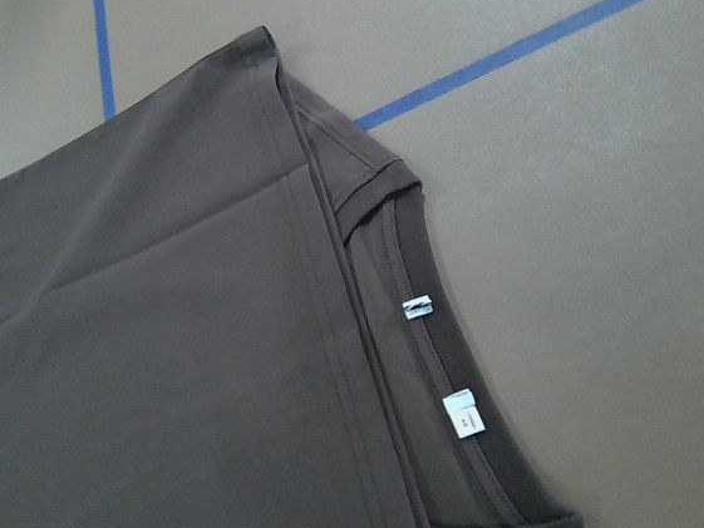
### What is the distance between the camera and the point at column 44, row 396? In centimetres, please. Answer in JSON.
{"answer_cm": 35.9}

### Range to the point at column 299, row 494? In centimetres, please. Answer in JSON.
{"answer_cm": 27.5}

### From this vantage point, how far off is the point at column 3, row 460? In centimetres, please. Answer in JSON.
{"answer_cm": 35.6}

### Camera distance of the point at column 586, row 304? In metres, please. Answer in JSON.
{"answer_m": 0.251}

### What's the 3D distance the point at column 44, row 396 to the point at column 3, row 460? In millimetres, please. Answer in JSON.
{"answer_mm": 46}

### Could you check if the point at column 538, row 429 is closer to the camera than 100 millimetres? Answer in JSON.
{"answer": false}

